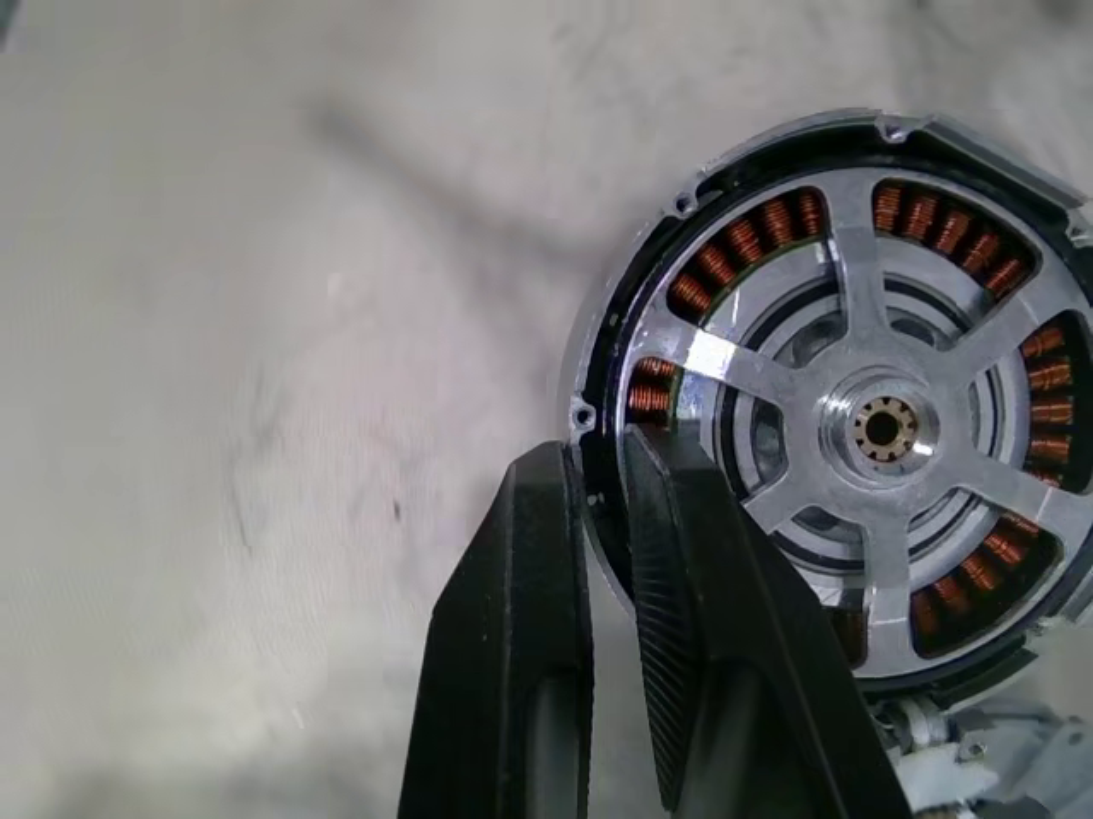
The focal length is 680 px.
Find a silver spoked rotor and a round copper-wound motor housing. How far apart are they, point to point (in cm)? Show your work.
Silver spoked rotor: pixel (888, 427), depth ~ 10.0 cm
Round copper-wound motor housing: pixel (820, 410), depth ~ 9.9 cm
Difference in the image plane ~ 1.1 cm
Depth difference = 10.0 - 9.9 = 0.1 cm
Total distance = sqrt(difference in the image plane**2 + depth difference**2) = sqrt(1.1**2 + 0.1**2) = 1.1 cm
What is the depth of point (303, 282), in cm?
12.6
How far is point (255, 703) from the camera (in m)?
0.129
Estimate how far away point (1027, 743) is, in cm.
11.1
